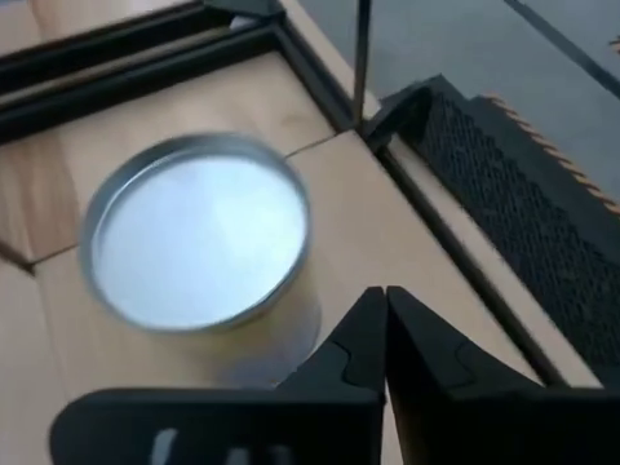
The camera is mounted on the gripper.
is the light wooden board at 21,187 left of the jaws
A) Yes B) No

A) Yes

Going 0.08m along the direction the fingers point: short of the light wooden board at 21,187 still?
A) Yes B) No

A) Yes

